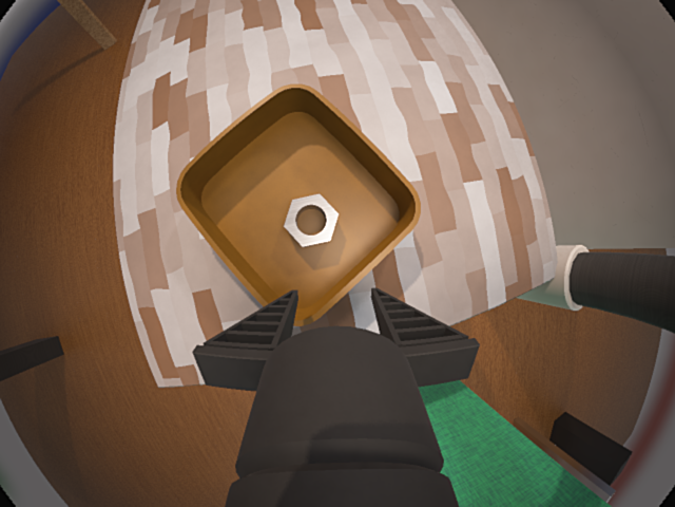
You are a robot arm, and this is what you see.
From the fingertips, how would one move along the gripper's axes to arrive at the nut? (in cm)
1.8 left, 5.2 up, 5.5 forward

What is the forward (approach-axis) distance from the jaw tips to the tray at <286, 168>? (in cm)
8.5

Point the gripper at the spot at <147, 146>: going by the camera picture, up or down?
up

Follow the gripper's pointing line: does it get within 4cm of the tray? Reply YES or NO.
NO

